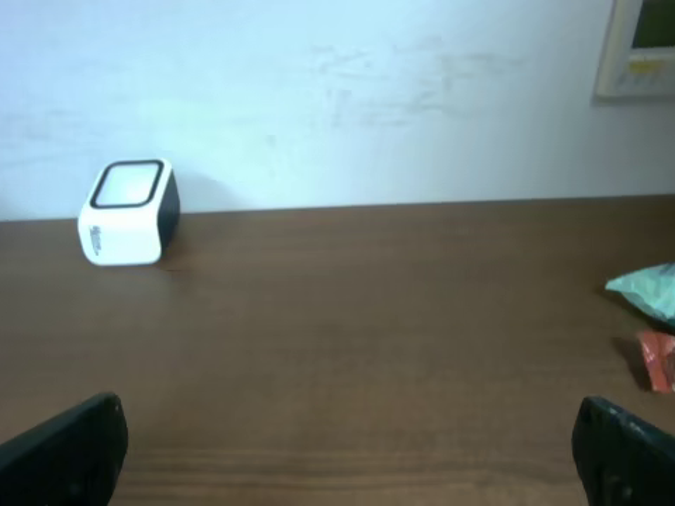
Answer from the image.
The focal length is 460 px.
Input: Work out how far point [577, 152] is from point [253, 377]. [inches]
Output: 20.5in
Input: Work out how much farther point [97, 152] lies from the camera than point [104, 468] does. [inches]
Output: 20.6in
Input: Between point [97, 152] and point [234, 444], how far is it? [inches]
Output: 18.4in
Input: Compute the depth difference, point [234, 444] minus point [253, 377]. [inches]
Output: -2.1in
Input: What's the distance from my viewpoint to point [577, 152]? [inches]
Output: 24.1in
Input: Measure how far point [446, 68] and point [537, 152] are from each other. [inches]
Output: 6.9in
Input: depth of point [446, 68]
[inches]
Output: 22.0in
